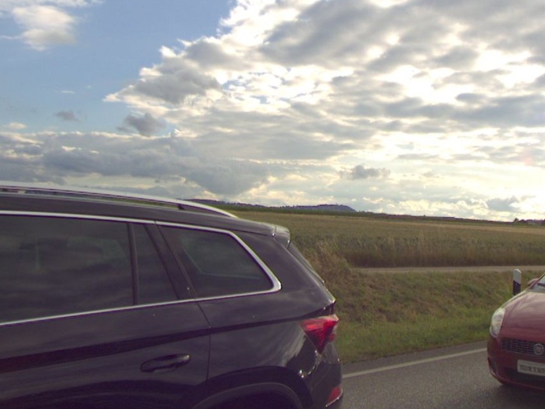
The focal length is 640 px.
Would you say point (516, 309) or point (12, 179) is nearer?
point (12, 179)

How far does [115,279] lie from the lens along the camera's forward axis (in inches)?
108

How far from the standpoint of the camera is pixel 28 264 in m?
2.44

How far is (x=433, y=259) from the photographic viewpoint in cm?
2217

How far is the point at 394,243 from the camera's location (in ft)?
69.6

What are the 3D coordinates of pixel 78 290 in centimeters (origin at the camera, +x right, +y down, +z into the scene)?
(-80, 35, 266)

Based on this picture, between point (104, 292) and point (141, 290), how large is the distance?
0.57ft

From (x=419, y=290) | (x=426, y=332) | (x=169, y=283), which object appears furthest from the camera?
(x=419, y=290)

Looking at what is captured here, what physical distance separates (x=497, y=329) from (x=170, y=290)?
14.7 feet

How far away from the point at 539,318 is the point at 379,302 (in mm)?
7860

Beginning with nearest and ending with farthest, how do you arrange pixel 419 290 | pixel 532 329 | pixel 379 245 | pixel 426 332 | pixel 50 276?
1. pixel 50 276
2. pixel 532 329
3. pixel 426 332
4. pixel 419 290
5. pixel 379 245

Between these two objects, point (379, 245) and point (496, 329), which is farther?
point (379, 245)

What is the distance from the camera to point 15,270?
247 cm

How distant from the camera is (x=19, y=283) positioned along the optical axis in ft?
7.81

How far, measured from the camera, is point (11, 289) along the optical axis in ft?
7.69

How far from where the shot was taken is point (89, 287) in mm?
2716

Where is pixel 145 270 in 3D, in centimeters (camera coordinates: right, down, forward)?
(-52, 26, 262)

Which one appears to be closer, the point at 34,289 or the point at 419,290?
the point at 34,289

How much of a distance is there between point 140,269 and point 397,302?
11.7m

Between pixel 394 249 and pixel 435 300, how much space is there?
21.7 ft

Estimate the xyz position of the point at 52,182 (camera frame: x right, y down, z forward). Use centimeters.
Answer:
(-91, -9, 270)

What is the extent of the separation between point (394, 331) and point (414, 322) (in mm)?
1954

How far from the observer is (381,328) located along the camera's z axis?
33.8 feet
